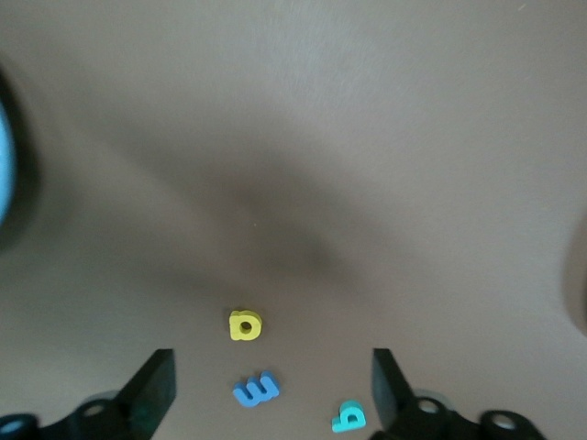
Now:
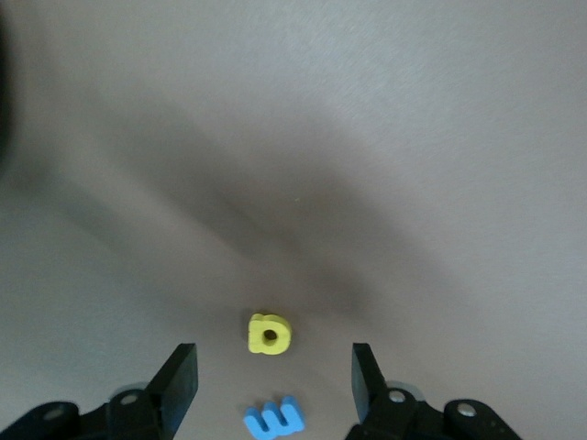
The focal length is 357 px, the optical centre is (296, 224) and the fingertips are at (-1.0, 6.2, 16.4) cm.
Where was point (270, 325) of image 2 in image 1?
[245, 318]
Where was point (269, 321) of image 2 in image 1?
[244, 315]
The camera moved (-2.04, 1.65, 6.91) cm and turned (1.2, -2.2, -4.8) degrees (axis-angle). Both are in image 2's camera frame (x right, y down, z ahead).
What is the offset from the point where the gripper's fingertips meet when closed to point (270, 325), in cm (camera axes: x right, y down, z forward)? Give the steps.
In image 1: (245, 318)
Lens distortion: small
With the camera's turn undone = (245, 318) rotated by (-1.2, 2.2, 4.8) degrees = (251, 321)
Parallax in x = 251 − 270 = -19 px
Pixels from centre = 251 − 296 = -45 px
Depth = (focal length × move right − pixels from centre × move ahead) / parallax = (357 × (-2.04) − (-45) × 6.91) / (-19) = (-728.28 − (-310.95)) / (-19) = -417.33 / (-19) = 22.0 cm
Right of the camera = (x − centre x) × depth / focal length = (270 − 296) × 22.0 / 357 = -1.6 cm
Down from the camera = (y − centre y) × depth / focal length = (325 − 224) × 22.0 / 357 = 6.2 cm
Offset = (right, down, depth) − fingertips = (-1.6, 6.2, 22.0) − (-1.0, 6.2, 16.4) = (-0.6, 0.0, 5.6) cm
Would the fingertips close on that exact spot? no
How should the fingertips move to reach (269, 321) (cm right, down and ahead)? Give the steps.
In image 1: (244, 315)
Lens distortion: small
With the camera's turn undone = (244, 315) rotated by (-1.2, 2.2, 4.8) degrees = (250, 318)
Parallax in x = 250 − 269 = -19 px
Pixels from centre = 250 − 296 = -46 px
Depth = (focal length × move right − pixels from centre × move ahead) / parallax = (357 × (-2.04) − (-46) × 6.91) / (-19) = (-728.28 − (-317.86)) / (-19) = -410.42 / (-19) = 21.6 cm
Right of the camera = (x − centre x) × depth / focal length = (269 − 296) × 21.6 / 357 = -1.6 cm
Down from the camera = (y − centre y) × depth / focal length = (321 − 224) × 21.6 / 357 = 5.9 cm
Offset = (right, down, depth) − fingertips = (-1.6, 5.9, 21.6) − (-1.0, 6.2, 16.4) = (-0.6, -0.3, 5.2) cm
Would the fingertips close on that exact spot? no
